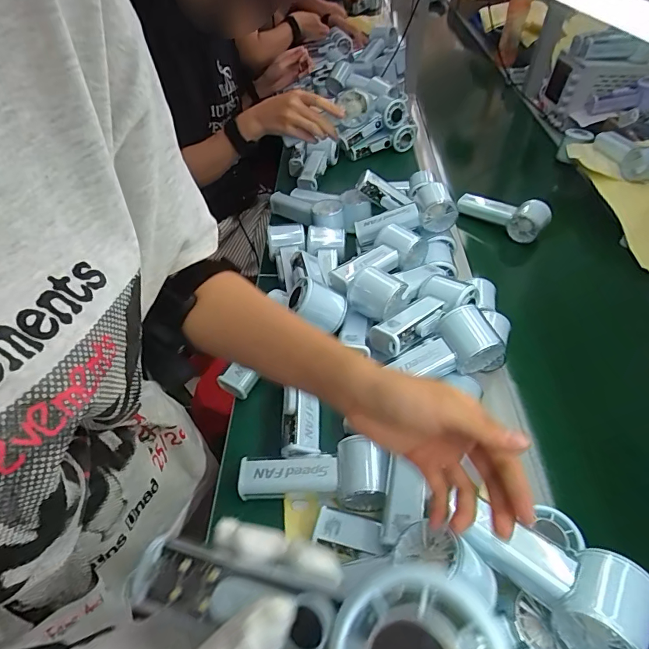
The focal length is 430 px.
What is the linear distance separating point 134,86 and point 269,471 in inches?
13.56

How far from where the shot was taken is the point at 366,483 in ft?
1.325

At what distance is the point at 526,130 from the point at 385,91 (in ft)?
1.477

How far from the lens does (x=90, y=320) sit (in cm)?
19.1

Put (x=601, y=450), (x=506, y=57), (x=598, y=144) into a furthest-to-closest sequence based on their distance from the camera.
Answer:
(x=506, y=57), (x=601, y=450), (x=598, y=144)

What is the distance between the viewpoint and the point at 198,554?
0.195 meters

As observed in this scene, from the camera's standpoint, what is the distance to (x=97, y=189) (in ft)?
0.667

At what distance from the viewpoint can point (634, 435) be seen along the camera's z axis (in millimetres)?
837

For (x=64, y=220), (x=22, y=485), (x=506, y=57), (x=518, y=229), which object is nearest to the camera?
(x=22, y=485)

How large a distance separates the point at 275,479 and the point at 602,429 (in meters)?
0.822

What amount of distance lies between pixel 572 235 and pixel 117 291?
90.8cm

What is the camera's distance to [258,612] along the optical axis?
0.491 ft

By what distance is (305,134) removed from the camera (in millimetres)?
683

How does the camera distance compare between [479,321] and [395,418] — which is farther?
[479,321]

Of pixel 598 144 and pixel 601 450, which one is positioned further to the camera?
pixel 601 450

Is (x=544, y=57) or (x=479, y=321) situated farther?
(x=544, y=57)

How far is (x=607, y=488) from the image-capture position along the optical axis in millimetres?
948

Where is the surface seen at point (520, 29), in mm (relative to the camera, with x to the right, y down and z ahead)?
(579, -871, 1268)

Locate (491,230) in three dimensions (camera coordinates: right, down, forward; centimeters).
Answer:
(30.6, -17.2, 78.6)

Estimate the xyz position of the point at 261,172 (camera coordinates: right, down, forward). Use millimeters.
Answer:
(-156, -376, 1059)

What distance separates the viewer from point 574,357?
37.30 inches

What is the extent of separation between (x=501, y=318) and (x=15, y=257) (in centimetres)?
50.5

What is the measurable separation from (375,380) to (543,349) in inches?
34.93
